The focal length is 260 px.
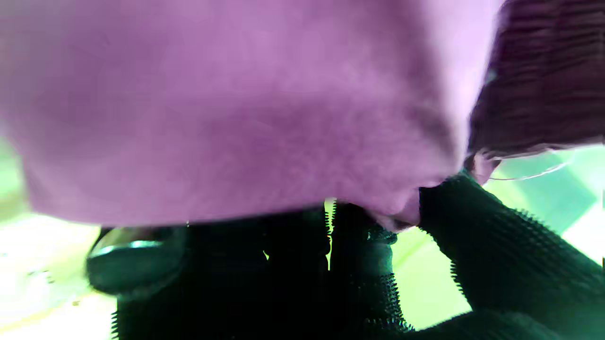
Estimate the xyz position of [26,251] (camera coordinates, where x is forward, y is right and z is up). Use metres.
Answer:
(0.096, -0.103, -0.030)

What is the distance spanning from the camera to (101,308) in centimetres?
18.9

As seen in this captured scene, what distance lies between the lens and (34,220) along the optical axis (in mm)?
88

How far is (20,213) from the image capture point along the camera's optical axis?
3.22 inches

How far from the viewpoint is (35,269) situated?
108mm

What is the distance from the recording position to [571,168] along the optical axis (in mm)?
695

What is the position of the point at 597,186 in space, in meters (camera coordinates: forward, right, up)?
(0.671, 0.796, -0.036)

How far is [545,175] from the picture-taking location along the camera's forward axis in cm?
70.9

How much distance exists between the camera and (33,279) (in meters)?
0.113

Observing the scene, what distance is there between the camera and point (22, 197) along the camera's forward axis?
0.078 m

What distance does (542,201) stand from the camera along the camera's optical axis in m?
0.700
